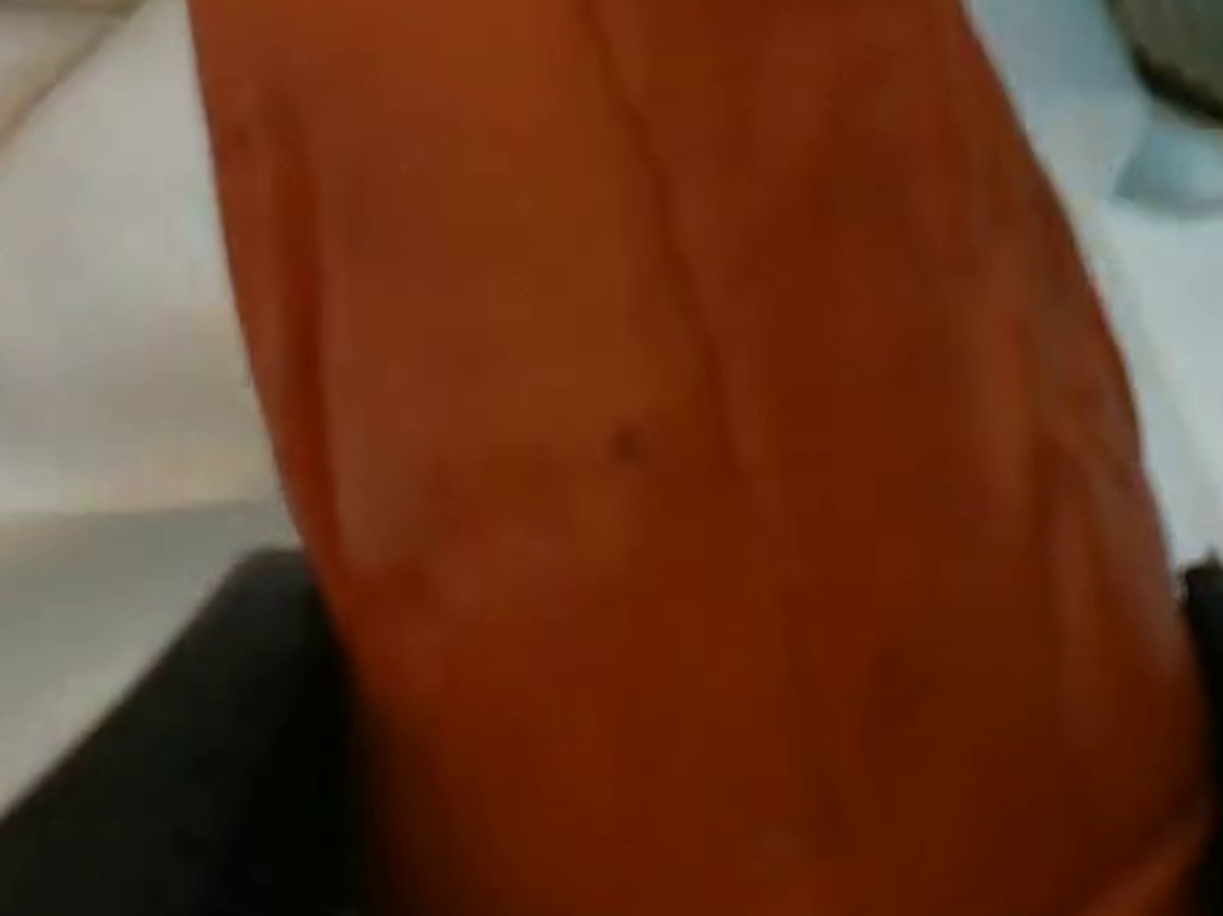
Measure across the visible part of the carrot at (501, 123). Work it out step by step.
Real size ~ 3.2 cm
Edges: (220, 188), (963, 18)
Size in pixels = sqrt((963 - 220)**2 + (188 - 18)**2) = 762 px
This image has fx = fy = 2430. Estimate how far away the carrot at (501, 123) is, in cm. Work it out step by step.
Depth = focal length * real size / size in pixels = 2430 * 3.2 / 762 = 10.2 cm
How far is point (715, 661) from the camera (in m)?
0.092
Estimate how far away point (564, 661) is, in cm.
9.4
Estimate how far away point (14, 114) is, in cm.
24.4
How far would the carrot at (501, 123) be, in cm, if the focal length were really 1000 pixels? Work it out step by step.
Depth = focal length * real size / size in pixels = 1000 * 3.2 / 762 = 4.2 cm
